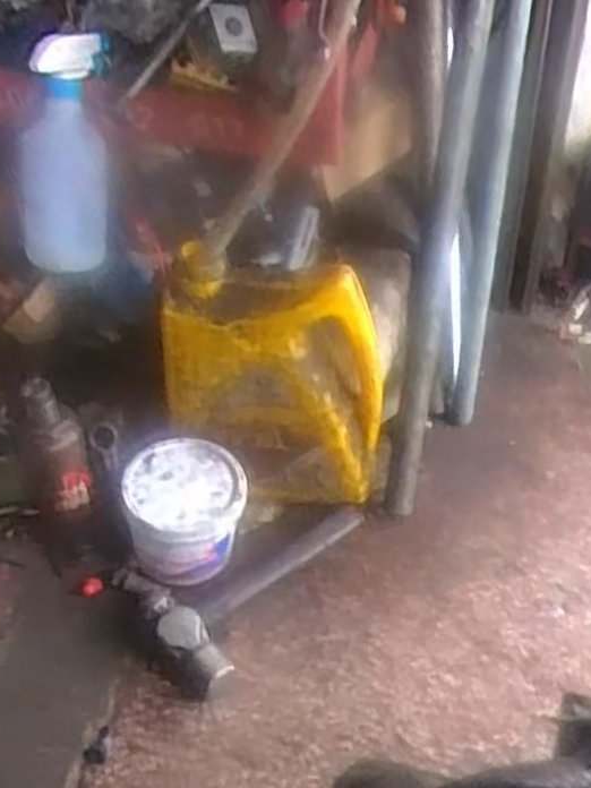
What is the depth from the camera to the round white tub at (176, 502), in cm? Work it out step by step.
Opposite edges: (183, 436), (183, 587)
True size parallel to the image plane ≈ 15.5 cm
Size in pixels = 587 − 436 = 151 px
Focal length ≈ 910 px
Distance = focal length × true size ÷ size in pixels = 910 × 15.5 ÷ 151 = 93.4 cm
